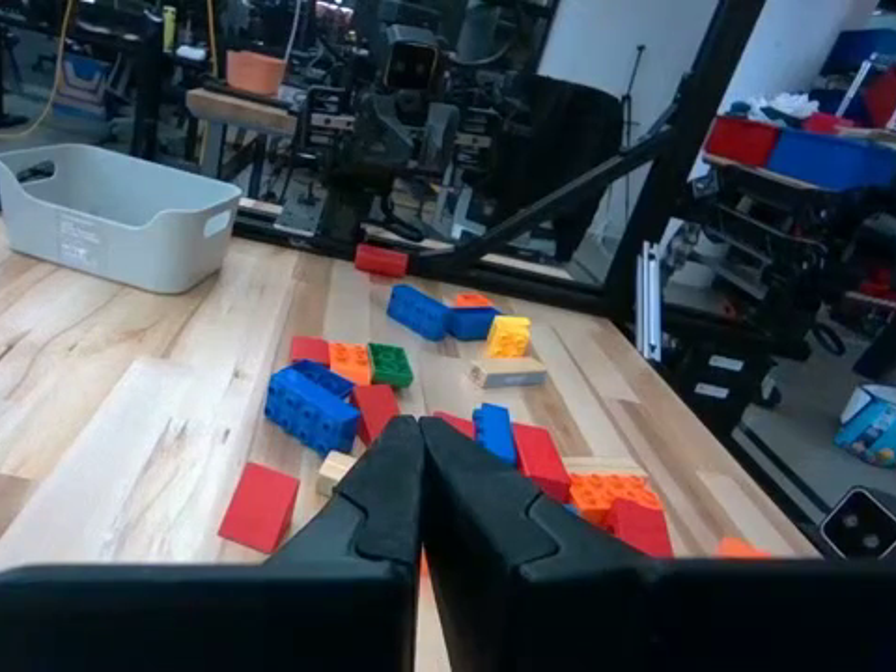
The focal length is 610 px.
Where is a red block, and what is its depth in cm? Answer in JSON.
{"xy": [549, 469], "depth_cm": 33.4}
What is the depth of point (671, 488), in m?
0.373
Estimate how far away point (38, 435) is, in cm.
28.8
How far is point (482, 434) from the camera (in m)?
0.351
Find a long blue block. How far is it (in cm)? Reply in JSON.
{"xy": [318, 419], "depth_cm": 32.5}
